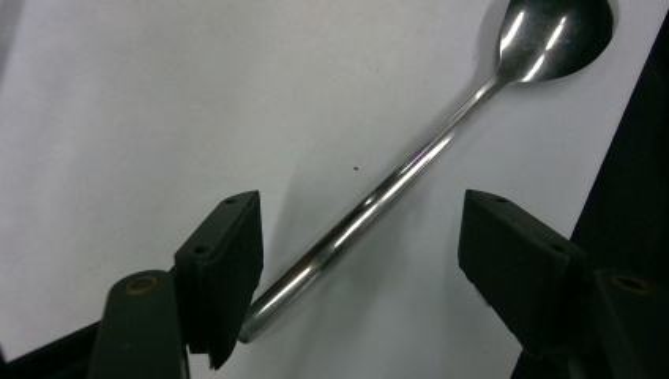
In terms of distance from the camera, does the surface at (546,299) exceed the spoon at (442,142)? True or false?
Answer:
false
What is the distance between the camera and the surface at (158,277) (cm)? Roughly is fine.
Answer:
6 centimetres
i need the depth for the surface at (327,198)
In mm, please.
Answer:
125 millimetres
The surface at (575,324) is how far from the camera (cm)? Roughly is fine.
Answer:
7 centimetres
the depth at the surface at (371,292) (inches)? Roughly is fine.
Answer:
5 inches
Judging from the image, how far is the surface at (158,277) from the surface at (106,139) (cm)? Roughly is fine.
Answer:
8 centimetres
